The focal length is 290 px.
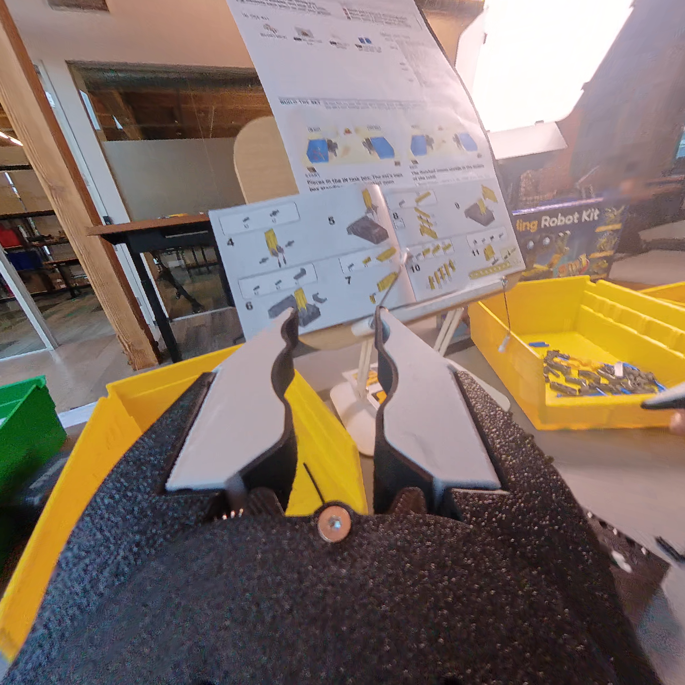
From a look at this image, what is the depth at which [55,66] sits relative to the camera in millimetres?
2455

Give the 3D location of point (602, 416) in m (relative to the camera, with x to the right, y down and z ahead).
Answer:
(0.278, 0.079, 0.308)

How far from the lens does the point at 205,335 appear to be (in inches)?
113.39

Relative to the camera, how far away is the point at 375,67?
0.345 meters

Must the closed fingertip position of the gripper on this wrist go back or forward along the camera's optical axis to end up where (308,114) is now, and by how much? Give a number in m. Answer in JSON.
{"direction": "forward", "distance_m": 0.143}

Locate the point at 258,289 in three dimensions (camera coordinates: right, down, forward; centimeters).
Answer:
(-7.7, -4.9, 26.2)

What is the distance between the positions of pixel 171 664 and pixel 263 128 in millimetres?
350

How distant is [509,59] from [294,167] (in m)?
0.483

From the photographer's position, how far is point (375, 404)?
16.14 inches

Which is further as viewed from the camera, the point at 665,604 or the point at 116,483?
the point at 665,604

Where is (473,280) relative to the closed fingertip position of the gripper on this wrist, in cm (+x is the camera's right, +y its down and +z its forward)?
(15.8, -6.0, 19.3)

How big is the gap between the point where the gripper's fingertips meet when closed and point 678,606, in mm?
300

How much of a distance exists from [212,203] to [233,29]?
62.25 inches

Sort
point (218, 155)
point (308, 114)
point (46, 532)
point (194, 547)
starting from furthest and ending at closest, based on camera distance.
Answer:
1. point (218, 155)
2. point (308, 114)
3. point (46, 532)
4. point (194, 547)

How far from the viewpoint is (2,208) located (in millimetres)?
4081

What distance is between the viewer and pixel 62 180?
177.6cm

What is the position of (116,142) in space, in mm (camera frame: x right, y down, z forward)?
(-2220, -1968, 2823)

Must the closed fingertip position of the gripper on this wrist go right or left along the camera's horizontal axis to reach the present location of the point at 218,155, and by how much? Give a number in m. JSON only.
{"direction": "left", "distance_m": 1.365}

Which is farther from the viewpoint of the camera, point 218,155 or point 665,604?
point 218,155

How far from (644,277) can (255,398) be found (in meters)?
0.837

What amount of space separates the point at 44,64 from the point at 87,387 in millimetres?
2779

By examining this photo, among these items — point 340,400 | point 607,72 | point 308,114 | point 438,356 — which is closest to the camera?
point 438,356

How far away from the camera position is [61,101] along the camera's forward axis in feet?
8.314

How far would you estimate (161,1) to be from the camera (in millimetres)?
2551

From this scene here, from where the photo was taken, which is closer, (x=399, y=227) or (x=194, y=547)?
(x=194, y=547)

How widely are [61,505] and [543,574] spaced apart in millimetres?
306

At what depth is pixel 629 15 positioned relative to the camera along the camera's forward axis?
422 millimetres
